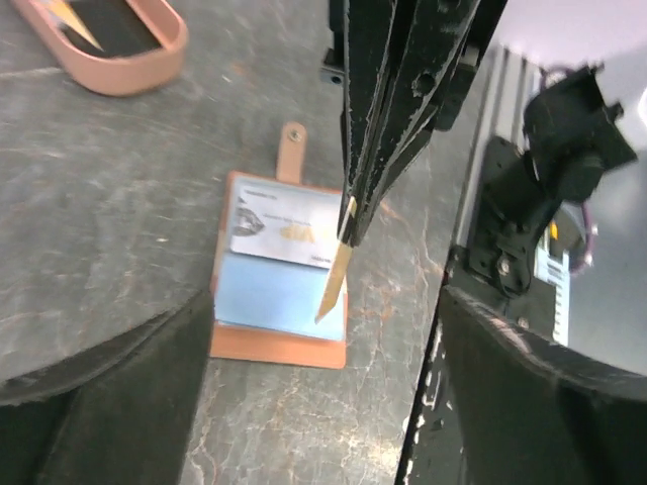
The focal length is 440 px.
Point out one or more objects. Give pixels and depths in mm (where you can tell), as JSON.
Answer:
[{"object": "gold credit card", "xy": [335, 281]}, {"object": "pale credit card", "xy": [284, 227], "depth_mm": 344}]

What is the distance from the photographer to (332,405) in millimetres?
310

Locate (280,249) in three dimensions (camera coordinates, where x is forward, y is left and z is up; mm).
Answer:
(338, 33, -5)

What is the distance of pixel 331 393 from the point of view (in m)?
0.314

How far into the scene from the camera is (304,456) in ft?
0.945

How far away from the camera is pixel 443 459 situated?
0.314m

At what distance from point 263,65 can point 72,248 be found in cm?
26.8

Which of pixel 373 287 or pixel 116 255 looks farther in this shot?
pixel 373 287

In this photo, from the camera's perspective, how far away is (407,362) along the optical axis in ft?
1.128

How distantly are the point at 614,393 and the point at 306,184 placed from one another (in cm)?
35.1

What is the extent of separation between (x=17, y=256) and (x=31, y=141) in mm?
99

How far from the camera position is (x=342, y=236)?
8.33 inches

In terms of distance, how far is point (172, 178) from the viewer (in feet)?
1.181

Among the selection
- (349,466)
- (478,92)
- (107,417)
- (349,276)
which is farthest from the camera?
(478,92)

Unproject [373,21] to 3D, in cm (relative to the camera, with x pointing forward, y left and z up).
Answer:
(16.9, -1.9, 8.6)

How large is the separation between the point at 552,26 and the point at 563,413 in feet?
2.222

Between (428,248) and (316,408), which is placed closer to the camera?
(316,408)

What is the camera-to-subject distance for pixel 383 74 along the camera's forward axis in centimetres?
18.1
